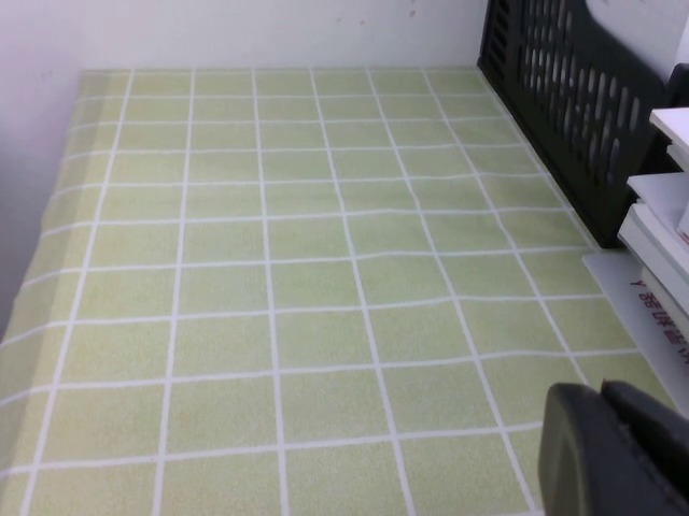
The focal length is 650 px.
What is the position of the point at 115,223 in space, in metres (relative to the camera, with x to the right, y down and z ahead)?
(-0.136, -0.025, 0.390)

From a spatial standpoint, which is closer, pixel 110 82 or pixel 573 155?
pixel 573 155

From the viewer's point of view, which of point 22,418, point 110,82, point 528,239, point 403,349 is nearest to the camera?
point 22,418

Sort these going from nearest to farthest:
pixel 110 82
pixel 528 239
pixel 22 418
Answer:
pixel 22 418
pixel 528 239
pixel 110 82

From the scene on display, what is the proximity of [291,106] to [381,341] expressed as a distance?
0.257 meters

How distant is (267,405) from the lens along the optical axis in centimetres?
29.4

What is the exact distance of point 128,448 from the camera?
0.274 metres

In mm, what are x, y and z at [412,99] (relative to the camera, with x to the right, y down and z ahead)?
(55, -136, 538)

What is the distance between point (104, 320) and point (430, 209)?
0.679ft

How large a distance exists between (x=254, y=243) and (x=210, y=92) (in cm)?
19.8

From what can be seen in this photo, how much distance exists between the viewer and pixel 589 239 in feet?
1.330

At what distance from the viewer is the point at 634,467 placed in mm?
84

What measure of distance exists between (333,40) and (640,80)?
280 mm

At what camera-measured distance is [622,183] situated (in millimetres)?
378

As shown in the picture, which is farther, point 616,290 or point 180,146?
point 180,146

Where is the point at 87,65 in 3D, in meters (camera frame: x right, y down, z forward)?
(-0.213, -0.166, 0.544)

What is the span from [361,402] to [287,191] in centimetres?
17.5

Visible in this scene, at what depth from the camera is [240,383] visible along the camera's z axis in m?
0.303

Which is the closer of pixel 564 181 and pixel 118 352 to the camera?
pixel 118 352

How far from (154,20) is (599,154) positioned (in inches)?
14.05

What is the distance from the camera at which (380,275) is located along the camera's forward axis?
366 millimetres

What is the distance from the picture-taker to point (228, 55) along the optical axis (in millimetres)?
557

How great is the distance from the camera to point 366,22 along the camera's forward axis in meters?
0.556
